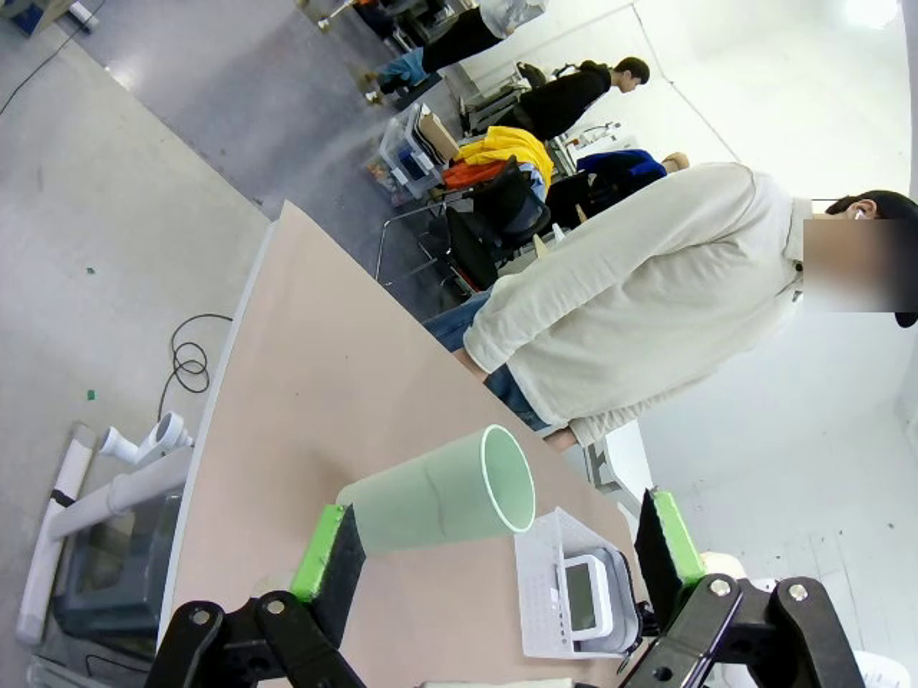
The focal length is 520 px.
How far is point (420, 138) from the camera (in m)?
2.730
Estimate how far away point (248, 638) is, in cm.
8.7
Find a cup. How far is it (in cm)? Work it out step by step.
Pixel: (431, 499)
Endpoints: (421, 455), (457, 541)
Span in the image = √((457 − 421)² + (541 − 455)²) = 93 px
Real span ≈ 7.5 cm
Distance from the camera = focal length × real span / span in the image = 520 × 7.5 / 93 = 41.9 cm
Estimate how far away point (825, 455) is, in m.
3.212
